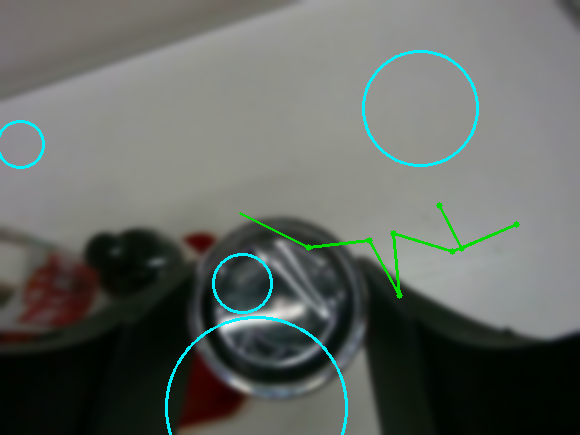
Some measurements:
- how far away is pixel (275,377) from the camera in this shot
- around 0.110 m
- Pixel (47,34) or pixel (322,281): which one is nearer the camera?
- pixel (322,281)
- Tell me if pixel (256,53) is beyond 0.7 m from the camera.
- no
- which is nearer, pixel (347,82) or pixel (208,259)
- pixel (208,259)
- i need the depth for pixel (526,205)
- around 0.324 m
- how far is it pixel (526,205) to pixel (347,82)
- around 0.228 m
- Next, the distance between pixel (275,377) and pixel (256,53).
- around 0.439 m
